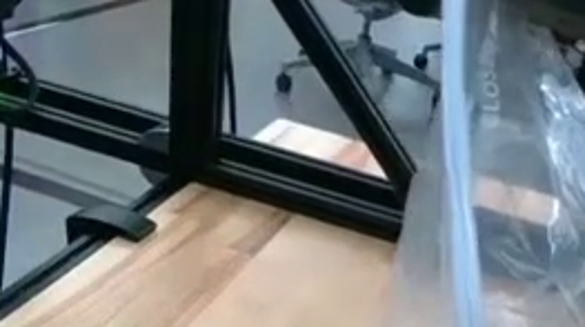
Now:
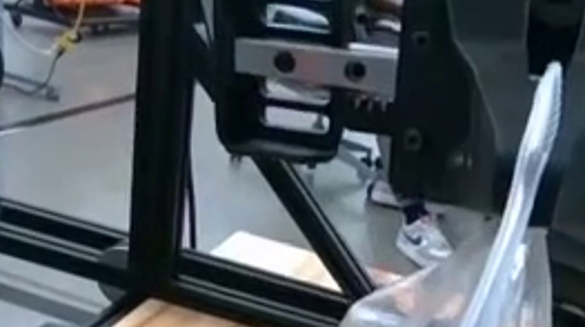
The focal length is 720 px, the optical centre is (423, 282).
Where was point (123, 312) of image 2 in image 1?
[165, 195]
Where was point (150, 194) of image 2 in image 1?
[188, 74]
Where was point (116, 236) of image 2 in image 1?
[156, 120]
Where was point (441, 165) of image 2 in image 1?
moved
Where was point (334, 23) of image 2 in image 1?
moved
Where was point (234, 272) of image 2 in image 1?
[275, 156]
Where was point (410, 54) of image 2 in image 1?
moved
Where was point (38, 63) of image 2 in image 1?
out of view
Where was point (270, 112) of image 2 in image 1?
moved
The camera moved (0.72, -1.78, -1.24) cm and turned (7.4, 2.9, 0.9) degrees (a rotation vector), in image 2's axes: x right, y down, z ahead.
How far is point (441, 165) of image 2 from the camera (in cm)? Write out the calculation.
Match in image 1: it moved, so can't triangulate
Estimated depth ≈ 18.5 cm
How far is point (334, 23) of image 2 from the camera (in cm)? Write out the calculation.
Match in image 1: it moved, so can't triangulate
Estimated depth ≈ 20.4 cm
